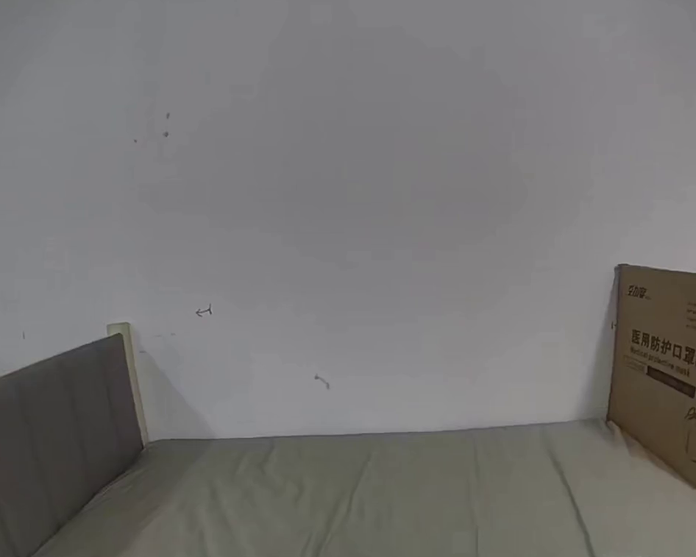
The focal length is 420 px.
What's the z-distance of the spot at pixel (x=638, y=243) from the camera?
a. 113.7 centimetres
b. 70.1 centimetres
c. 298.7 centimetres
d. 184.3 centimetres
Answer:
a.
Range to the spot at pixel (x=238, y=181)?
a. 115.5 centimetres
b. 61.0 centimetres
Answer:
a.
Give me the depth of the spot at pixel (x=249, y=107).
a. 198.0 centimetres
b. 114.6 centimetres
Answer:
b.
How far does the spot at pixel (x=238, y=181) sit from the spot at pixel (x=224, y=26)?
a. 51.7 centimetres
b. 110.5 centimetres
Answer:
a.
